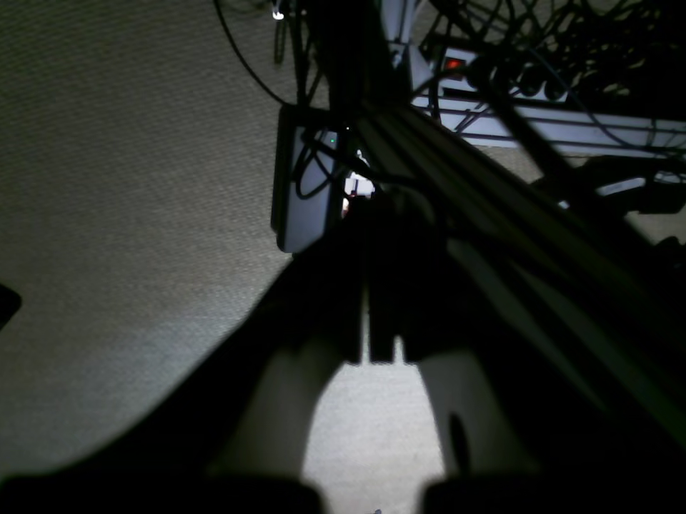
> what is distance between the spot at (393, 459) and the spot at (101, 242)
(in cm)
About 83.6 cm, straight-line.
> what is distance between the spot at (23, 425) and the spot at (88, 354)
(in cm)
About 23.6 cm, straight-line.
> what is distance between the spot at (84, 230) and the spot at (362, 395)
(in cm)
About 61.4 cm, straight-line.
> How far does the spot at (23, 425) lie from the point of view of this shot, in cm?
About 82.5 cm from the camera.
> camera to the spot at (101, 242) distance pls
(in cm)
65.4 cm from the camera.
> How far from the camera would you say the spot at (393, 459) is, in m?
About 1.008 m from the camera.
